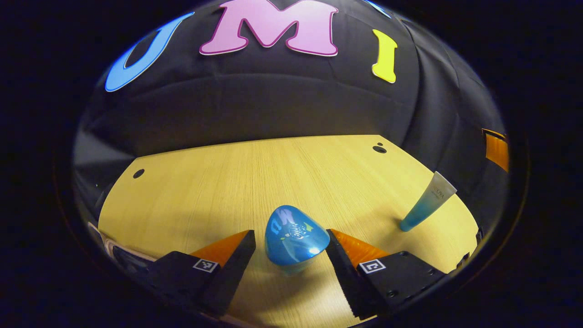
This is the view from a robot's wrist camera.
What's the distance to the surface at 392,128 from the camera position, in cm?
about 59.0 centimeters

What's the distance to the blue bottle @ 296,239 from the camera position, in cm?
about 7.9 centimeters

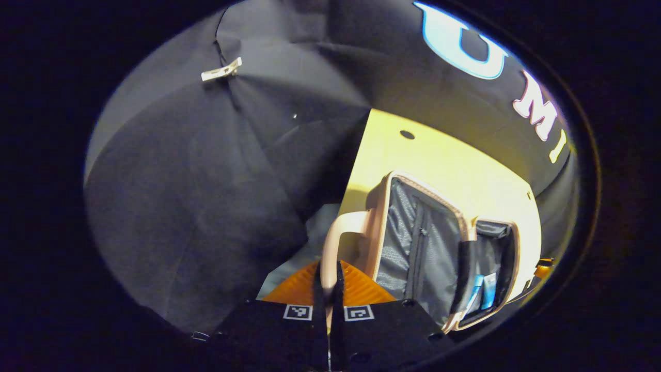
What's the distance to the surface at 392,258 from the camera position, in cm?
about 18.7 centimeters

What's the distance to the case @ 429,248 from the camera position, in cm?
about 21.0 centimeters

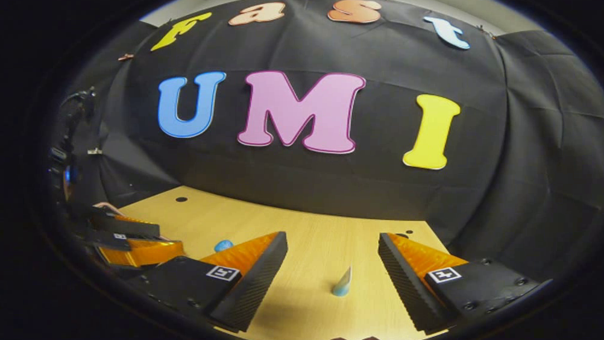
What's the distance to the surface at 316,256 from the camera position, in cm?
about 43.0 centimeters

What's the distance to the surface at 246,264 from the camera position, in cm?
about 9.2 centimeters

